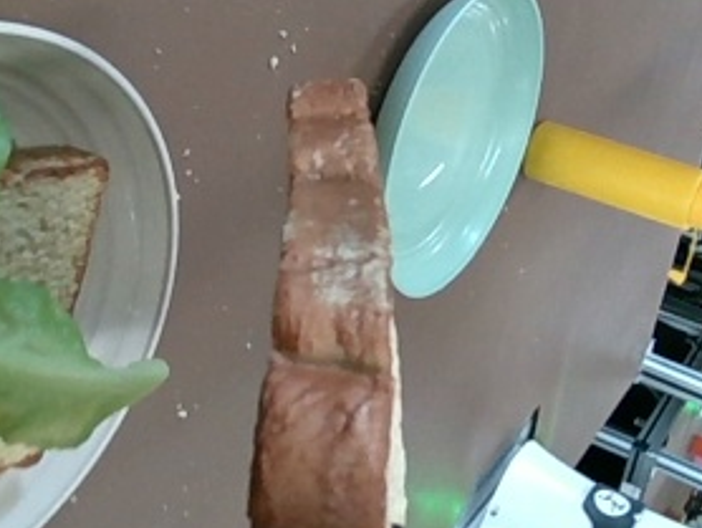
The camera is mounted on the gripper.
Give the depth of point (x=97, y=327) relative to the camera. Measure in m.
Roughly 0.372 m.
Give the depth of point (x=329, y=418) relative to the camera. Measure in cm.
I'd say 12.1 cm.
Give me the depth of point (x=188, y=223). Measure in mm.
Depth: 422 mm.
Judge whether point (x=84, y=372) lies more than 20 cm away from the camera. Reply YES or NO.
YES
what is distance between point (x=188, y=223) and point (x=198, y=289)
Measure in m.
Around 0.037 m.
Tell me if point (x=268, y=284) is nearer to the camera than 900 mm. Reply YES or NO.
YES
